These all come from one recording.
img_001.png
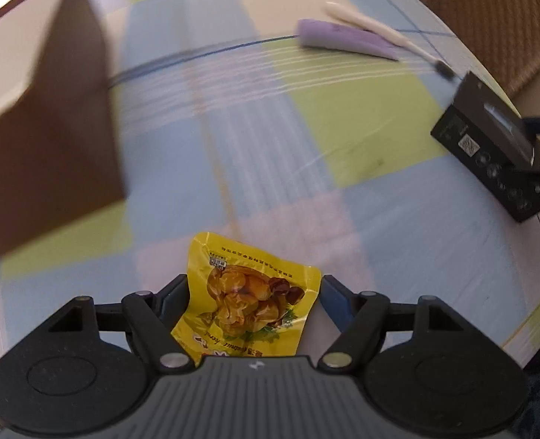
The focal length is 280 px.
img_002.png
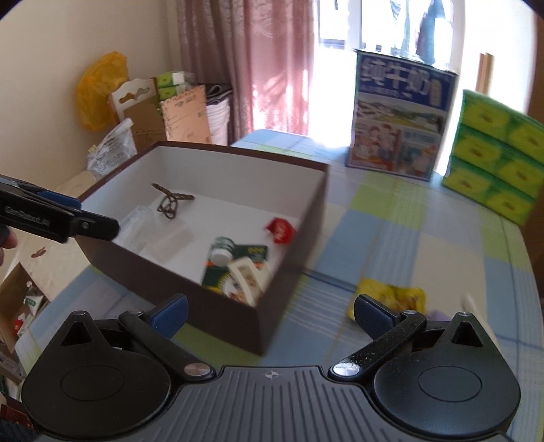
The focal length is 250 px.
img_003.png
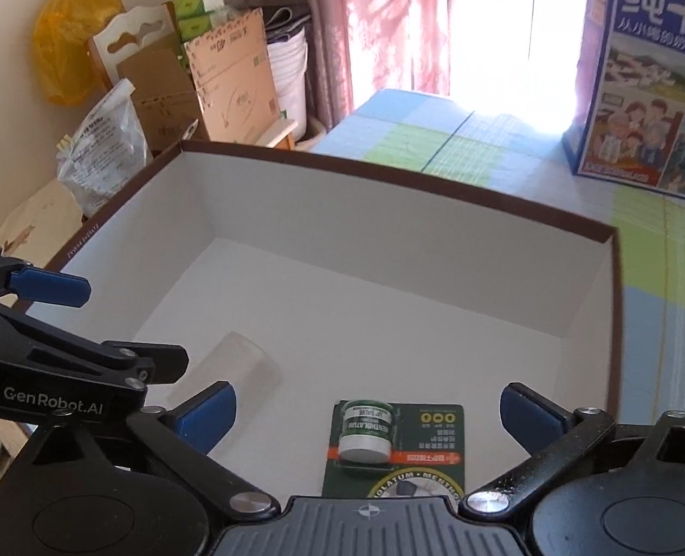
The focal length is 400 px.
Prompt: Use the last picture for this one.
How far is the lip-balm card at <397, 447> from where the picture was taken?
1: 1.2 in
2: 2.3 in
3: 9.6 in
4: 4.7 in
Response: 3

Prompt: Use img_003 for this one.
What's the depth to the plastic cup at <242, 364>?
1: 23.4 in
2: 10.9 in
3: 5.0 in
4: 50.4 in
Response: 2

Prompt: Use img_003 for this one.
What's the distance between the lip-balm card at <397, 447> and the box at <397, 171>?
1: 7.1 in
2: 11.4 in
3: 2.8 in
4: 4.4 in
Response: 1

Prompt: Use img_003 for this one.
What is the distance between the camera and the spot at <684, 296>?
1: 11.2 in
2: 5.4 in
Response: 1

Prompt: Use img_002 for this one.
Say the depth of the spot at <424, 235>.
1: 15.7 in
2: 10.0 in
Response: 1

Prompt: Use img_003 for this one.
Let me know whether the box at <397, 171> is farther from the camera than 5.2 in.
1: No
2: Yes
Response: 2

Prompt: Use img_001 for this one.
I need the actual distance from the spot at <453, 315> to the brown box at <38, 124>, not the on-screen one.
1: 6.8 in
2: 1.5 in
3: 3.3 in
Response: 1

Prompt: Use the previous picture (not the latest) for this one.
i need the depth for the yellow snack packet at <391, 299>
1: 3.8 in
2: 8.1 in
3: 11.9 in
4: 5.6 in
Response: 3

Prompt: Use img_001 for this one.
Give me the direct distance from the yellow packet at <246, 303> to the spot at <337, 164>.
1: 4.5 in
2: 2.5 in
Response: 1

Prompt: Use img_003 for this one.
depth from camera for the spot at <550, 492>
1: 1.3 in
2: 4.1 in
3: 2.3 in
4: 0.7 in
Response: 3

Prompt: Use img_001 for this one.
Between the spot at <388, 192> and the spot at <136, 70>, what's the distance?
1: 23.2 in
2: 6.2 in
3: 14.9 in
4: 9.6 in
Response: 4

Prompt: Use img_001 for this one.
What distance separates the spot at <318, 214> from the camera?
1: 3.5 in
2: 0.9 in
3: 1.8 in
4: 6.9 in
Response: 4

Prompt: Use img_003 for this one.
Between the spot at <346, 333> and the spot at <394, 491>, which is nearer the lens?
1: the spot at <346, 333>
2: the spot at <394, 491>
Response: 2

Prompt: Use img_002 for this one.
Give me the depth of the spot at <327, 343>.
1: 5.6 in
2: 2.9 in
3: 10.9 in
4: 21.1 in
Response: 3

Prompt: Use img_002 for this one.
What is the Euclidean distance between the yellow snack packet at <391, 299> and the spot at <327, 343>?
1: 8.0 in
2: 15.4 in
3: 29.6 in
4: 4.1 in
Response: 4

